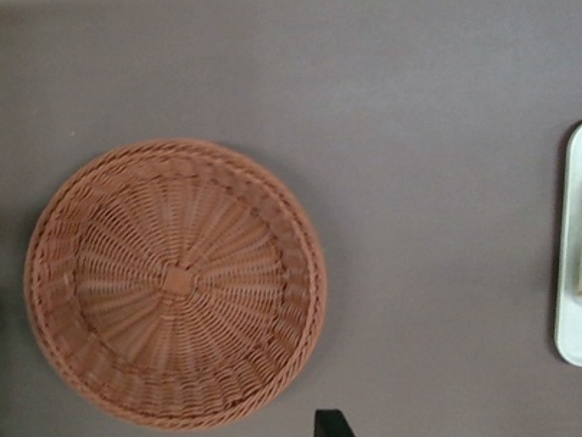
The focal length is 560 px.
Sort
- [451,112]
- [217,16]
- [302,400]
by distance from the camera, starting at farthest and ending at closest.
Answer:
[302,400] → [451,112] → [217,16]

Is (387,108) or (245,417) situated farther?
(245,417)

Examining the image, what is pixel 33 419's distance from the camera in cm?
59.5

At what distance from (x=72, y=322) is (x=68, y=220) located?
11.1 cm

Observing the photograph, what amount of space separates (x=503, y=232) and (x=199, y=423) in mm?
372

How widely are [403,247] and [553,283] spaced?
0.168m

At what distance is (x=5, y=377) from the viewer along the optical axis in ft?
1.917

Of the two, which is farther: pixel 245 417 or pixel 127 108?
pixel 245 417

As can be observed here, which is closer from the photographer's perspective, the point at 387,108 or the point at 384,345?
the point at 387,108

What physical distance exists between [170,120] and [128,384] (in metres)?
0.279

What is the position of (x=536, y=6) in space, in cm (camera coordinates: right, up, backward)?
(23.7, 20.6, -57.2)

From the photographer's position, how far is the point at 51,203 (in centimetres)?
50.4

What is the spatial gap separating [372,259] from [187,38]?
11.62 inches

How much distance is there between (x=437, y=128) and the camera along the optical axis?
58.3 cm

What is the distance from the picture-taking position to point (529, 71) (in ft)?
1.908

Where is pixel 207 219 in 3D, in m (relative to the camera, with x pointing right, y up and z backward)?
(-0.085, -0.001, -0.560)

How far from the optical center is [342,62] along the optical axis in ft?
1.846

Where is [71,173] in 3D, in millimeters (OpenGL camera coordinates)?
(-227, 47, -555)

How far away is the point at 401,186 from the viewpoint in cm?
58.9

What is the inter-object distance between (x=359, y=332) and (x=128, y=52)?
1.242 ft

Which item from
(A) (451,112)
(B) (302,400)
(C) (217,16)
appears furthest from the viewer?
(B) (302,400)

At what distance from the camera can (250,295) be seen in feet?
1.897

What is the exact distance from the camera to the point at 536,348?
2.078 feet
